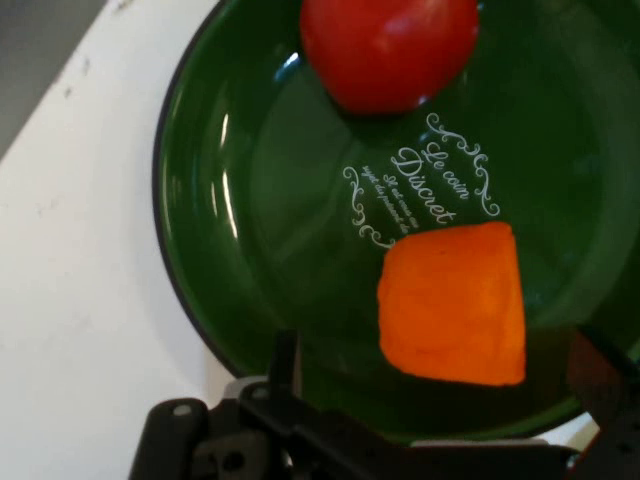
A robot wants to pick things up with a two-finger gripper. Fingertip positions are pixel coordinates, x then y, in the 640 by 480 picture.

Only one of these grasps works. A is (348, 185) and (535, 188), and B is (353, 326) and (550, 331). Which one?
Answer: B

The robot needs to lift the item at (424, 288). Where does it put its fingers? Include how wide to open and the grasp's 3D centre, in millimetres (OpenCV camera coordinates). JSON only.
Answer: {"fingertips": [[353, 307], [545, 301]], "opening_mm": 73, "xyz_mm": [49, 26, 236]}

